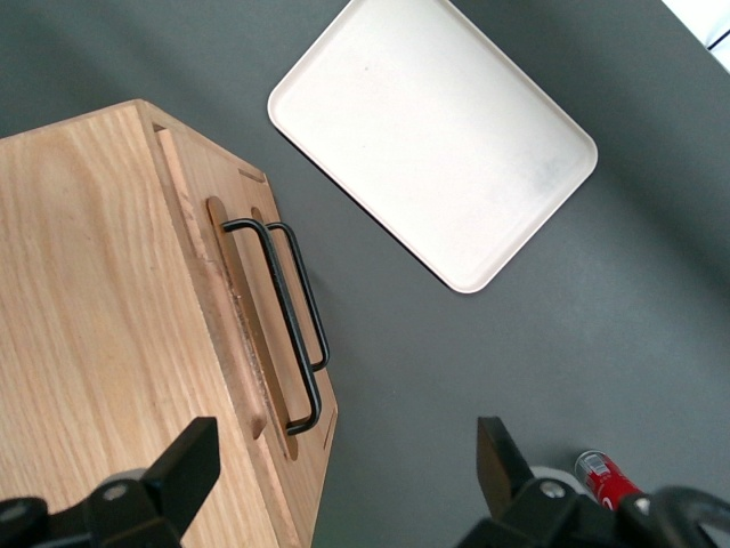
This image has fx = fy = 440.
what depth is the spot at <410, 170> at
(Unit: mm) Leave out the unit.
582
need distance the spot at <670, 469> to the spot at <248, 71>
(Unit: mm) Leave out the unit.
803
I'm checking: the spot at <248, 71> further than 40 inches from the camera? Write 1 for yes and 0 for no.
0
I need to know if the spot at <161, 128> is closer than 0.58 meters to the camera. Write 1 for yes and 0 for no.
1
